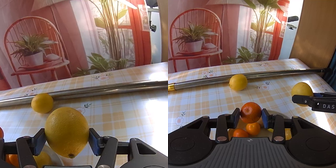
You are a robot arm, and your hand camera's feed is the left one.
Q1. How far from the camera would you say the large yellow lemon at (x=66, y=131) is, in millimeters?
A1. 115 mm

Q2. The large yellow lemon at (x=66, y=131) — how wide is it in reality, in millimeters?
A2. 49 mm

